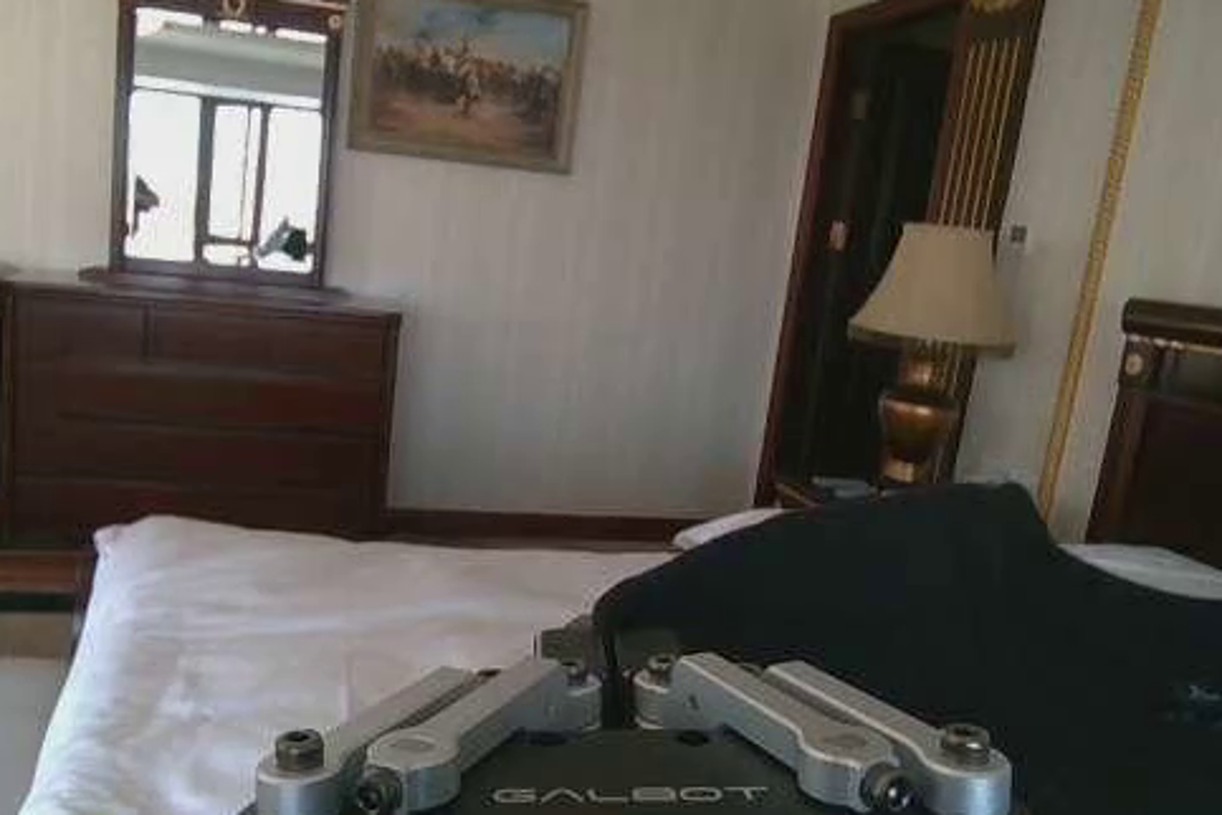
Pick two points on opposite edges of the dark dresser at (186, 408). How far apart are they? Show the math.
Real size ≈ 112.1 cm
Edge pixels: (3, 408), (390, 408)
Apparent size = 390 − 3 = 387 px
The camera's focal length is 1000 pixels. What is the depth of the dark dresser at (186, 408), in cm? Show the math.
Depth = focal length × real size ÷ apparent size = 1000 × 112.1 ÷ 387 = 289.7 cm
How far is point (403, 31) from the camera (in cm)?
336.3
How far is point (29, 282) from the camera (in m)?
2.838
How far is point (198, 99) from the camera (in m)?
3.230
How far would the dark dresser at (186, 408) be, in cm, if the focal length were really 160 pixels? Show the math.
Depth = focal length × real size ÷ apparent size = 160 × 112.1 ÷ 387 = 46.3 cm
